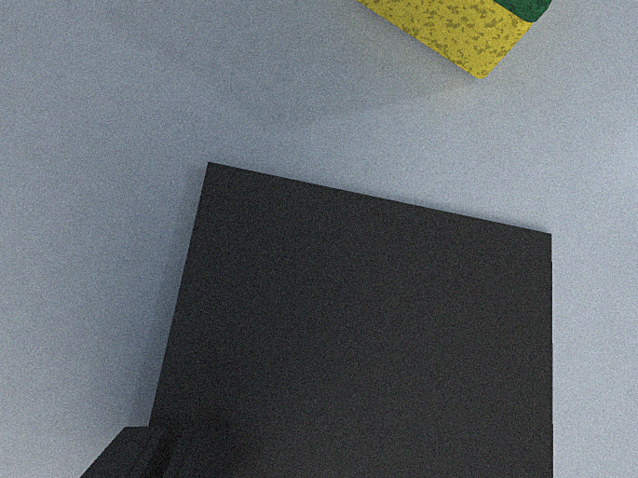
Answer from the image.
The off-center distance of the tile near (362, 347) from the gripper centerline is 4.4cm to the right.
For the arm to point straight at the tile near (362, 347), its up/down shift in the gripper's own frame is 1.8cm up.
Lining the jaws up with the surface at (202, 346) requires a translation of 0.1cm to the right and 2.1cm up.
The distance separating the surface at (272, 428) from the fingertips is 2.5cm.
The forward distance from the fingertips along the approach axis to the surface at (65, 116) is 4.2cm.
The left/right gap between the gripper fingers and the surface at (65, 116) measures 4.0cm to the left.
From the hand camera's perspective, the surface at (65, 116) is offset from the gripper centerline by 8.2cm up.
